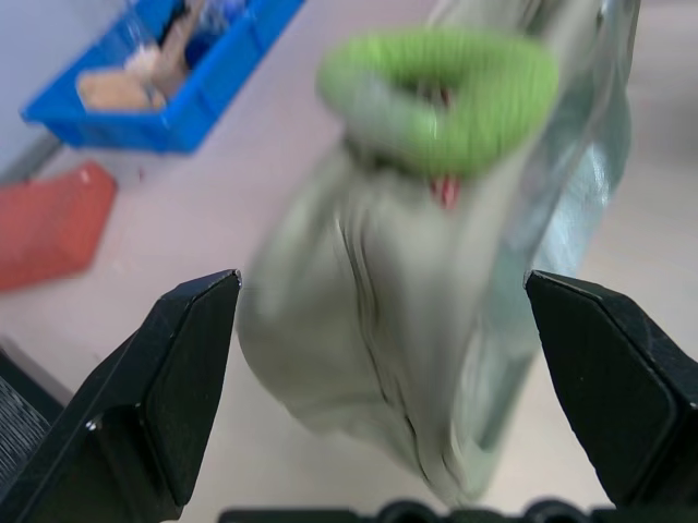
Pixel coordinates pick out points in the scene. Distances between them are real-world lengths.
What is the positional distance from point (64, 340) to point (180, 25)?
1.376 ft

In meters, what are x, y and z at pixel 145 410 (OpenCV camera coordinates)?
(-0.028, 0.020, 0.060)

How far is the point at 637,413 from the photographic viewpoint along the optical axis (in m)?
0.067

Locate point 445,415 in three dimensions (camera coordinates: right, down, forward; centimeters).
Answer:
(2.7, 4.0, 11.4)

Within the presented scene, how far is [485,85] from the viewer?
105 millimetres

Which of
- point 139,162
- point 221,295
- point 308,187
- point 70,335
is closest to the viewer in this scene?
point 221,295

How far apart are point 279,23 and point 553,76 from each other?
0.511 m

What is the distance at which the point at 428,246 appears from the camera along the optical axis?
0.327ft

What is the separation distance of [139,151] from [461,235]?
48.2 cm

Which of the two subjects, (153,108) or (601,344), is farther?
(153,108)

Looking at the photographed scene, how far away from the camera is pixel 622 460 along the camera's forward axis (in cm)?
7.1

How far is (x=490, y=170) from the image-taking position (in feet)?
0.341

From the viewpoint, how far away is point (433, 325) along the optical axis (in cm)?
10.1

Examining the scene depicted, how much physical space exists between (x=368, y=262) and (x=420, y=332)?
0.83 inches

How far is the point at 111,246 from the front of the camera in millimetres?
411

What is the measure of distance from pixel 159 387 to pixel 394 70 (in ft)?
0.331

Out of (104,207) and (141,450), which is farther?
(104,207)

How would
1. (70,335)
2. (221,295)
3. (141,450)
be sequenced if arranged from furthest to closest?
(70,335), (221,295), (141,450)

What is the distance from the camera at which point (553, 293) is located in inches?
3.72

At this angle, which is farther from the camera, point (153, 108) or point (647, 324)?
point (153, 108)

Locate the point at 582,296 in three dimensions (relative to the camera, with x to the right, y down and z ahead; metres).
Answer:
(0.046, 0.006, 0.083)

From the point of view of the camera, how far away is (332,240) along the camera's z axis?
110mm

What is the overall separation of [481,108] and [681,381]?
69mm
